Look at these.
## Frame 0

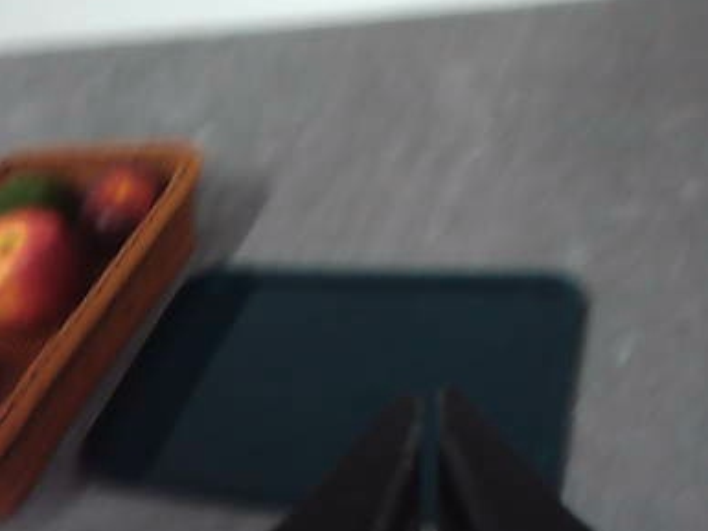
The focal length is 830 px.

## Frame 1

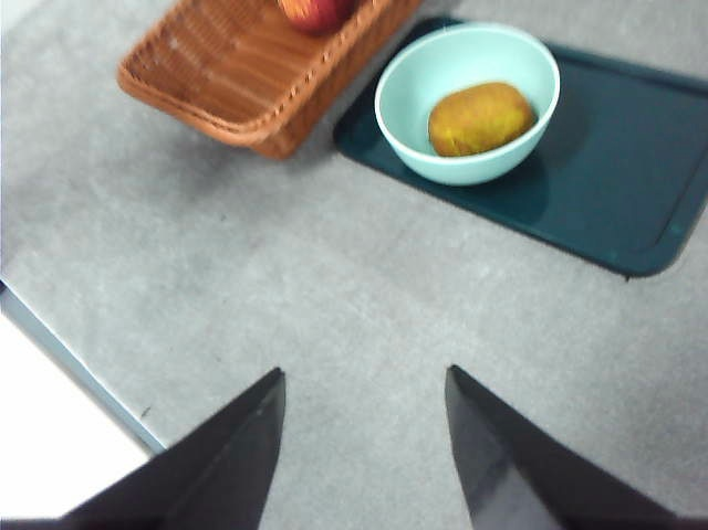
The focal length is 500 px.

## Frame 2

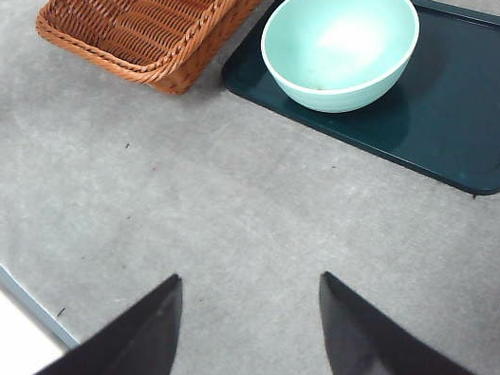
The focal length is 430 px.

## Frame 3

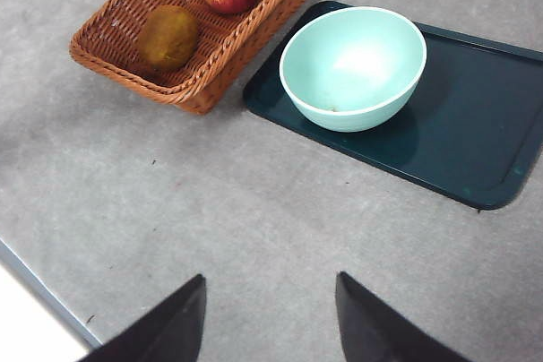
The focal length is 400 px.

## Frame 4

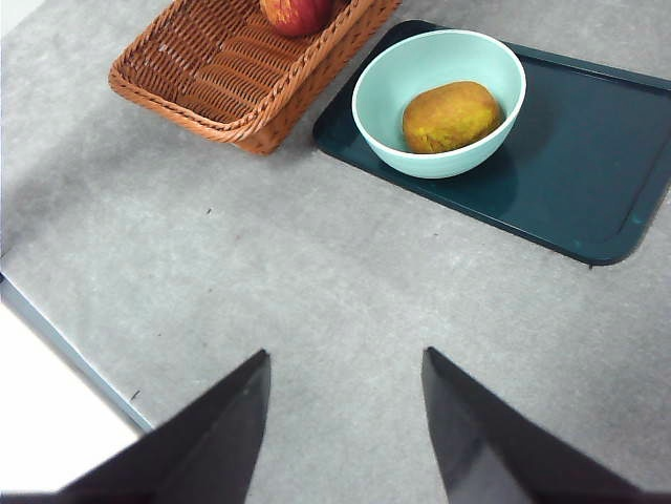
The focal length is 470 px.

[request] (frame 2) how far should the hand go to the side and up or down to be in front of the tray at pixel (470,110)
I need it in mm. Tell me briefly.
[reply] 174 millimetres right and 4 millimetres up in the gripper frame.
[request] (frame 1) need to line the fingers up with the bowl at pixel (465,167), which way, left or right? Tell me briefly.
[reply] Should be right.
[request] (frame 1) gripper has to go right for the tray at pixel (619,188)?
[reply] Yes
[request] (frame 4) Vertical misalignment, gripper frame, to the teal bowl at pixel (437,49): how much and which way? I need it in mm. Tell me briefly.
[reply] Roughly 84 millimetres up.
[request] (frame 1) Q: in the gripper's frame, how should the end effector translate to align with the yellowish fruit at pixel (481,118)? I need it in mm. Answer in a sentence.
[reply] Jog 79 millimetres right and 42 millimetres up.
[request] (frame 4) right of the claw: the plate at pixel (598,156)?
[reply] Yes
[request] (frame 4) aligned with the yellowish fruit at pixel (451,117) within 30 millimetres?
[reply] No
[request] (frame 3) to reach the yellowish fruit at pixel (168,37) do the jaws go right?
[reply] No
